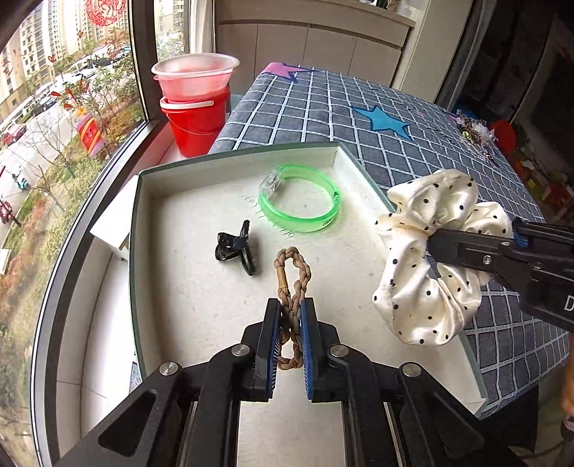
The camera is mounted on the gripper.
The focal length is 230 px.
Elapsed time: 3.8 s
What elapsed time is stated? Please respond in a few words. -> 3.8 seconds
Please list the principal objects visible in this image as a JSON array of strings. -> ["white tray", "green ring-shaped item", "black hair clip", "brown twisted item", "cream patterned scrunchie", "black robotic grippers", "checked tablecloth", "red bucket", "pale pink basin", "window"]
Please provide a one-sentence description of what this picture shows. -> Black robotic grippers work over a large white tray holding a few small items, on a table with a dark checked cloth beside a window.
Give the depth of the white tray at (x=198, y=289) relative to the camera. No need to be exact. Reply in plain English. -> 16 cm.
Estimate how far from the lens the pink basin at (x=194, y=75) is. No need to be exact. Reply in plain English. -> Depth: 70 cm.
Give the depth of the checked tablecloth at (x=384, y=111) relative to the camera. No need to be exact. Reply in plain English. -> It's about 40 cm away.
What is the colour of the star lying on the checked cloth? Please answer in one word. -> Blue
